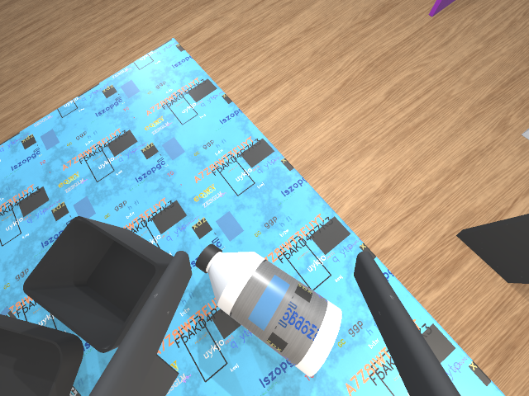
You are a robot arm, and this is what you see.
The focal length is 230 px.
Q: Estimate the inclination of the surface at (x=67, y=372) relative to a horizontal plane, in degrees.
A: Approx. 90°.
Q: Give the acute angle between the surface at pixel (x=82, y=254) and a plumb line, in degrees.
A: Approx. 0°.
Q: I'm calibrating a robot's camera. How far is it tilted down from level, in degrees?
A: Approx. 71°.
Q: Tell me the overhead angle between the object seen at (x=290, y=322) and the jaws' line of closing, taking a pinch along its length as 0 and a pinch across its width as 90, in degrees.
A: Approx. 33°.
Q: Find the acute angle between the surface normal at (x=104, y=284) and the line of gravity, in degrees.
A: Approx. 0°.
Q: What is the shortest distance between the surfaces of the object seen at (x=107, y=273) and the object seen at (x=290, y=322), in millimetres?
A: Approx. 21 mm.
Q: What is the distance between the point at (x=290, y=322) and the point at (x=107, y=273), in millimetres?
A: Approx. 243 mm.
